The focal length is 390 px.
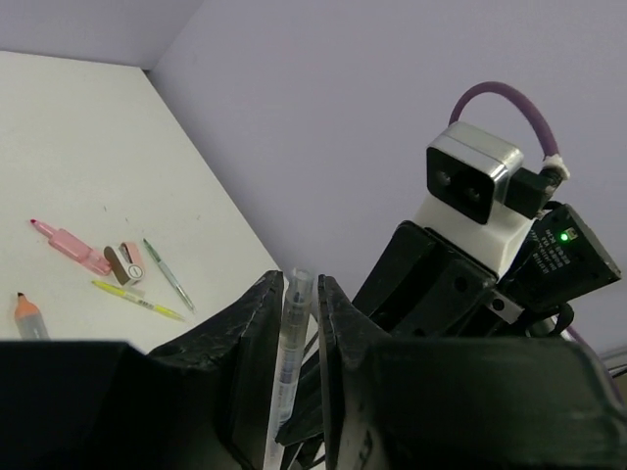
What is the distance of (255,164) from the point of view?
33.43 inches

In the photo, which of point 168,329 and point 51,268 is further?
point 168,329

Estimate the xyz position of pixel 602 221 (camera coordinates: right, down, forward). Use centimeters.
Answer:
(48.9, -2.8, 64.3)

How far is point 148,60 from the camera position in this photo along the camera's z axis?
0.83 m

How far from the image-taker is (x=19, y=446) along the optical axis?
2.9 centimetres

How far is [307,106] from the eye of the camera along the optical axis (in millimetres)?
770

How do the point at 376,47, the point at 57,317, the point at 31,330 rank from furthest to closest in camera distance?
1. the point at 376,47
2. the point at 57,317
3. the point at 31,330

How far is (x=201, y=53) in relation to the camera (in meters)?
0.82

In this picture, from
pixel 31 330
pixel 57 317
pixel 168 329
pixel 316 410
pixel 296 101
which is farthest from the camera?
pixel 296 101

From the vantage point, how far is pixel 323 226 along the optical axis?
0.83 metres

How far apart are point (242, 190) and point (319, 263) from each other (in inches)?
9.57

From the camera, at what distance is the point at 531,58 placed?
0.61m

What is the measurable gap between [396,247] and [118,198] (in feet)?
1.80

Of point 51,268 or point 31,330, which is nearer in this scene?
point 31,330

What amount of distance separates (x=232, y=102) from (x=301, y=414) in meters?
0.77

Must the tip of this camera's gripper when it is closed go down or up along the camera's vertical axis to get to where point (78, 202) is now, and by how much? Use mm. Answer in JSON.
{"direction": "up", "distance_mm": 70}

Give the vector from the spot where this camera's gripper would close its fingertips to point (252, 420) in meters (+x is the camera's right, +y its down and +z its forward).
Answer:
(-0.011, 0.033, -0.045)

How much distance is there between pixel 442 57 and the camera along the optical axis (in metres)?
0.66

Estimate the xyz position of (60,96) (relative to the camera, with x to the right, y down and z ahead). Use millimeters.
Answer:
(-421, -236, 633)

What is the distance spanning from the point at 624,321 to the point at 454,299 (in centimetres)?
69.7

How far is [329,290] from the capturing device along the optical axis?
12.3 cm

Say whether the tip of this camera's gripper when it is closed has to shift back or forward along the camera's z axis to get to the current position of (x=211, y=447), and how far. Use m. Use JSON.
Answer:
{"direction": "back", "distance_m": 0.083}

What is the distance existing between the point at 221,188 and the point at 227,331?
0.79m

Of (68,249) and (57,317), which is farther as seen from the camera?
(68,249)

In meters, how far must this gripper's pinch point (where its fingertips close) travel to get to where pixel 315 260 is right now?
0.72

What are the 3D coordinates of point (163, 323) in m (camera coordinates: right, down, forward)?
(-0.223, 0.126, 0.567)

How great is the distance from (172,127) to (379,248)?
1.666ft
